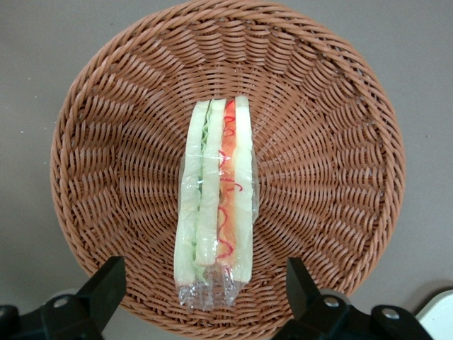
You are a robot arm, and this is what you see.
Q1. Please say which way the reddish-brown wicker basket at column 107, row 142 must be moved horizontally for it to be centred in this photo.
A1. right

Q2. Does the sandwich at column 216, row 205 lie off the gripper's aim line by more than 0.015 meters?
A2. yes

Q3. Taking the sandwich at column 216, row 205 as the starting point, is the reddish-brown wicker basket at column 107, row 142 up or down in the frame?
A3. up

